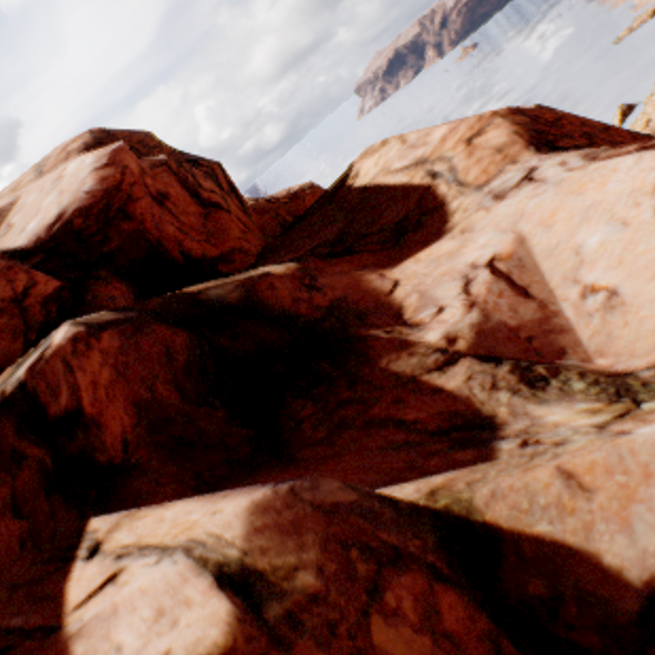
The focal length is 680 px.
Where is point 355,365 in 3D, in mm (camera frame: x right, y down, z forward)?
(428, 575, 12313)

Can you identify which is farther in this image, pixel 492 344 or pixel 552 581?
pixel 492 344

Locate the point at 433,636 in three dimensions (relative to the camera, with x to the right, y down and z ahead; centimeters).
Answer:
(91, 272, 683)

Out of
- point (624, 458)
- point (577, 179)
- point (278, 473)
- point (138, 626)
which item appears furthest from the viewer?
point (577, 179)

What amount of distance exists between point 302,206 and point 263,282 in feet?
60.0

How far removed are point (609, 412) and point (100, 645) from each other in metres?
6.80

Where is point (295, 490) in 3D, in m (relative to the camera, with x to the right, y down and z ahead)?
(-0.40, 1.74, 7.91)

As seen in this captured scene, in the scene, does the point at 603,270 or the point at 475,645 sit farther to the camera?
the point at 603,270

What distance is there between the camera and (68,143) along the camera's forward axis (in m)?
25.4

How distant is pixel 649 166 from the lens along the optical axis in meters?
13.4

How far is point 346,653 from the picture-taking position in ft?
21.0

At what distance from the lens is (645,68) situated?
65.1 m

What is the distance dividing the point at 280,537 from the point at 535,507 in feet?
9.35

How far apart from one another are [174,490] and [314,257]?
7.90 metres

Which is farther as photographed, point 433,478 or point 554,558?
point 433,478

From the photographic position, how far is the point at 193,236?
20.1 m

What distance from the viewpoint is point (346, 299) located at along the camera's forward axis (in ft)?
48.4

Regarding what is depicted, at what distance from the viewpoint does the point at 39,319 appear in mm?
14369

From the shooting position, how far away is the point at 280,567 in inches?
275

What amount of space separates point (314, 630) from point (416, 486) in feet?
9.64

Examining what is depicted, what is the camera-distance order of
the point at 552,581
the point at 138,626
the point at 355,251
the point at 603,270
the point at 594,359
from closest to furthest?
the point at 138,626
the point at 552,581
the point at 594,359
the point at 603,270
the point at 355,251

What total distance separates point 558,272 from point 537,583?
7.06 metres

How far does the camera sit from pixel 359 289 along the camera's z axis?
1514 centimetres
